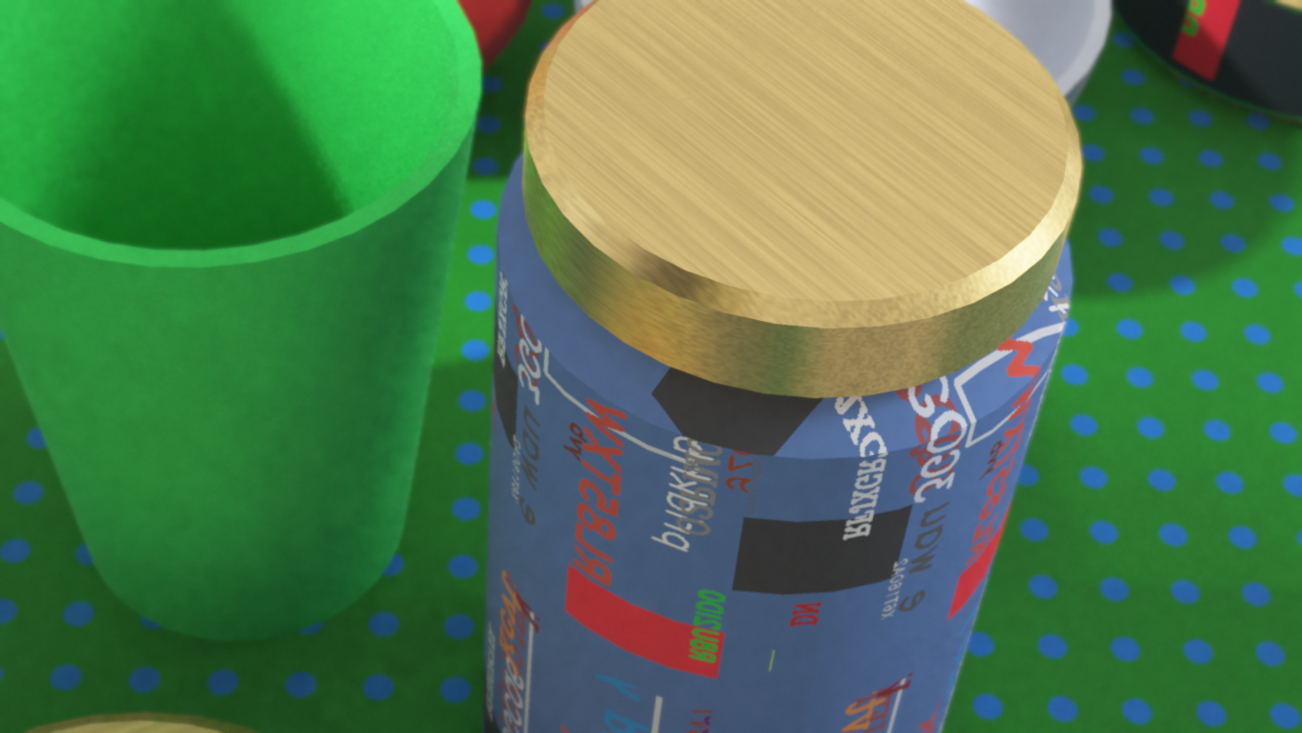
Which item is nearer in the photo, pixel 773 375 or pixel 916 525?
pixel 773 375

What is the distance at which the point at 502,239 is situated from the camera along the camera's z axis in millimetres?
264

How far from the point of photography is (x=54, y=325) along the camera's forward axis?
0.30 metres

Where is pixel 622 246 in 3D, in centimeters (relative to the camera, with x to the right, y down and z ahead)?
(-0.3, -1.3, 23.8)

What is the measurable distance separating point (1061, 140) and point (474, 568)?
0.15m

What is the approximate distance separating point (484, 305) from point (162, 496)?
101mm

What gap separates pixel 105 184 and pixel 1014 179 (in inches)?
6.32

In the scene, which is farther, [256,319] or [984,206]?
[256,319]

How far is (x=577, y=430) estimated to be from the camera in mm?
256

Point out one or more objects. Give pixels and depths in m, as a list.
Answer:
- cup [240,359]: 0.296 m

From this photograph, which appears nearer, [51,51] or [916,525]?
[916,525]

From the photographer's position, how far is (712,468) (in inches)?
9.76

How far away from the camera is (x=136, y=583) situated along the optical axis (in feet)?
1.15

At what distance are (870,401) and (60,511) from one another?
0.18 meters

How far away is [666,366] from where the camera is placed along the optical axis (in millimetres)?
246

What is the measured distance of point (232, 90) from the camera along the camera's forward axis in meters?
0.35

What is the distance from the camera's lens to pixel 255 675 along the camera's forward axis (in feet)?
1.16

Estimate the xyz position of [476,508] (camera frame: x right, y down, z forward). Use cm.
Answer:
(-3.0, 2.4, 37.9)
